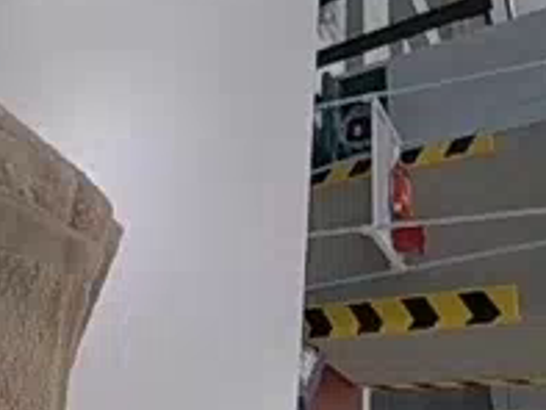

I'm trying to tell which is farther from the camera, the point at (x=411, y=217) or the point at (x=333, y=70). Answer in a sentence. In terms of distance to the camera, between the point at (x=411, y=217) and the point at (x=333, y=70) the larger belongs to the point at (x=333, y=70).
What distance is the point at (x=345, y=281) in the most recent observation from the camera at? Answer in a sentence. In camera coordinates, the point at (x=345, y=281) in the most recent observation has a depth of 2.26 m.
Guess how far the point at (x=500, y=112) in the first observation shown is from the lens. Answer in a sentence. The distance from the camera to the point at (x=500, y=112) in the first observation shown is 2.36 m.
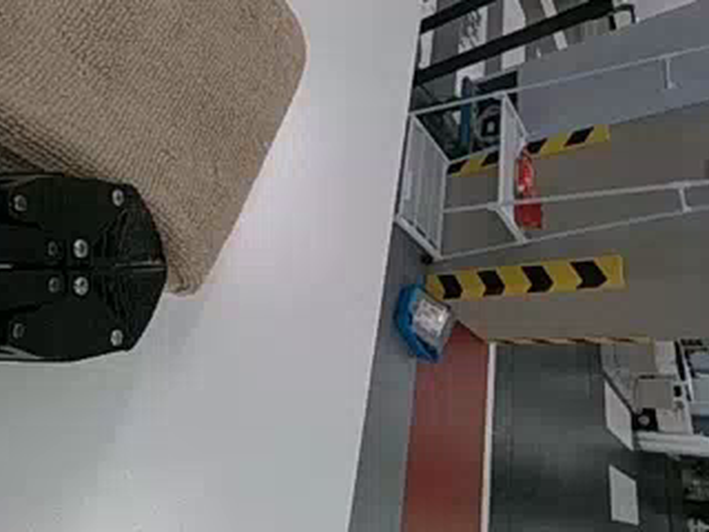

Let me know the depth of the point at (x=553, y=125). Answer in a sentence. Judging by eye, the point at (x=553, y=125) is 2.22 m from the camera.
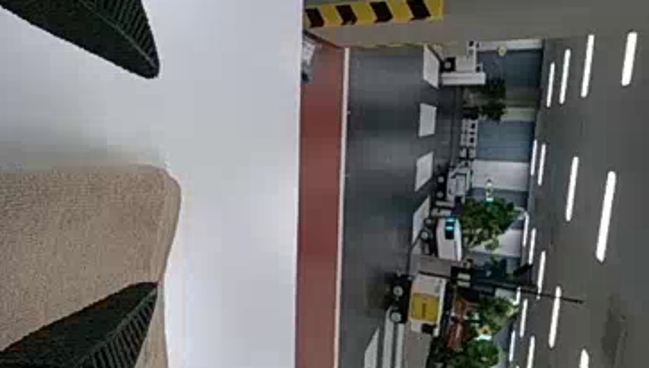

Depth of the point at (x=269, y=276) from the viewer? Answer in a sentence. Relative to the camera, the point at (x=269, y=276) sits at a depth of 0.51 m.
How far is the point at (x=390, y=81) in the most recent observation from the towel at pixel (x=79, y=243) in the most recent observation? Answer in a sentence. In the real scene, the point at (x=390, y=81) in the most recent observation and the towel at pixel (x=79, y=243) in the most recent observation are separated by 4.55 m, point to point.
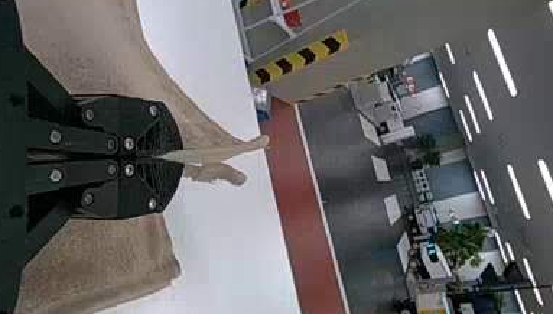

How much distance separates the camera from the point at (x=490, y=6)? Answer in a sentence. Along the camera's viewing axis, the point at (x=490, y=6) is 2.05 m out.
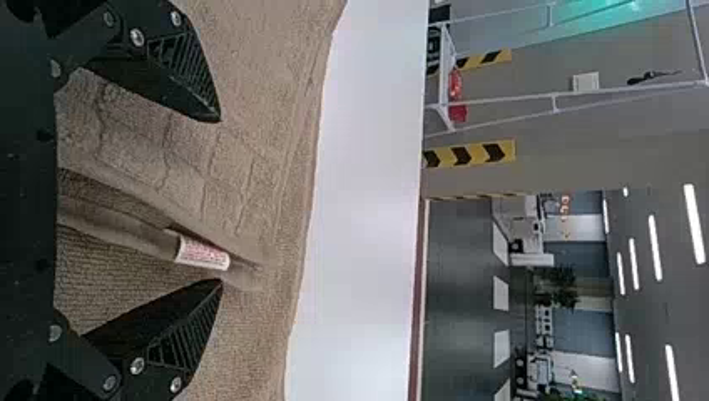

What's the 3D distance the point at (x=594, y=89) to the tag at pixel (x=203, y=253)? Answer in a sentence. The point at (x=594, y=89) and the tag at pixel (x=203, y=253) sit about 2.19 m from each other.
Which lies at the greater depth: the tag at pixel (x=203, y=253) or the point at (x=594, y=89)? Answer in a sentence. Of the tag at pixel (x=203, y=253) and the point at (x=594, y=89), the more remote from the camera is the point at (x=594, y=89).
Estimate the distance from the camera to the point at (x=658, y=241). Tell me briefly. The scene depth at the point at (x=658, y=241) is 6.73 m.
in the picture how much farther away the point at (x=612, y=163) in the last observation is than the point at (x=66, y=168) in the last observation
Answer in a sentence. Measured from the camera, the point at (x=612, y=163) in the last observation sits behind the point at (x=66, y=168) in the last observation by 1.89 m.
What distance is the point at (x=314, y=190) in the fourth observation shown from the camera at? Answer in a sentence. The point at (x=314, y=190) in the fourth observation shown sits 3.19 m from the camera.
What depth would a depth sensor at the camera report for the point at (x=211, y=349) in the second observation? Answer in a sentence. The range from the camera to the point at (x=211, y=349) in the second observation is 0.26 m.
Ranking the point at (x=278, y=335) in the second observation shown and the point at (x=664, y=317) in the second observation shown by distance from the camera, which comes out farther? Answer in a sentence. Given the point at (x=278, y=335) in the second observation shown and the point at (x=664, y=317) in the second observation shown, the farther one from the lens is the point at (x=664, y=317) in the second observation shown.
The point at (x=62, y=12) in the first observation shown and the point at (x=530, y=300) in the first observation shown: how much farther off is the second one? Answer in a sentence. The difference in camera distance, the point at (x=530, y=300) in the first observation shown minus the point at (x=62, y=12) in the first observation shown, is 1.68 m.
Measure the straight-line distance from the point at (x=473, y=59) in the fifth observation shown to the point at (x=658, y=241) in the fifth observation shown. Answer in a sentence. The Euclidean distance from the point at (x=473, y=59) in the fifth observation shown to the point at (x=658, y=241) in the fifth observation shown measures 6.77 m.
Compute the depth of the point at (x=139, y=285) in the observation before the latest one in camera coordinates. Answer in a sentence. The distance from the camera to the point at (x=139, y=285) in the observation before the latest one comes out to 0.27 m.
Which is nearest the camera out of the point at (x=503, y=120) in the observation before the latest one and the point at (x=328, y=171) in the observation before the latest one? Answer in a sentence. Checking the point at (x=503, y=120) in the observation before the latest one against the point at (x=328, y=171) in the observation before the latest one, the one with less depth is the point at (x=328, y=171) in the observation before the latest one.
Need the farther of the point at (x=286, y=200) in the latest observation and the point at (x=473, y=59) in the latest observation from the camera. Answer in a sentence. Out of the point at (x=286, y=200) in the latest observation and the point at (x=473, y=59) in the latest observation, the one further from the camera is the point at (x=473, y=59) in the latest observation.
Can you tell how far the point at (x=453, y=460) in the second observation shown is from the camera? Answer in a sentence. Measured from the camera, the point at (x=453, y=460) in the second observation shown is 2.39 m away.
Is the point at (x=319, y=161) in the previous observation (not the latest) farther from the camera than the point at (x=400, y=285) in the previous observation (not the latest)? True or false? False.
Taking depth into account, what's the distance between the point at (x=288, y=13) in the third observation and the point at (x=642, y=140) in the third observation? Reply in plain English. Straight-line distance, the point at (x=288, y=13) in the third observation to the point at (x=642, y=140) in the third observation: 5.49 m.
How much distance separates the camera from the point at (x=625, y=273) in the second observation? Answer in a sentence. The distance from the camera to the point at (x=625, y=273) in the second observation is 1.83 m.
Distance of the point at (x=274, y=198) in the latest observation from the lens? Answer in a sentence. Seen from the camera, the point at (x=274, y=198) in the latest observation lies at a depth of 0.25 m.
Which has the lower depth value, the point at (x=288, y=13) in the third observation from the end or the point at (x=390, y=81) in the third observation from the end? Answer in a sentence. Of the two, the point at (x=288, y=13) in the third observation from the end and the point at (x=390, y=81) in the third observation from the end, the one nearest the camera is the point at (x=288, y=13) in the third observation from the end.
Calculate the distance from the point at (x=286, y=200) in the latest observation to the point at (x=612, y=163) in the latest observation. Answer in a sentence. The direct distance between the point at (x=286, y=200) in the latest observation and the point at (x=612, y=163) in the latest observation works out to 2.31 m.
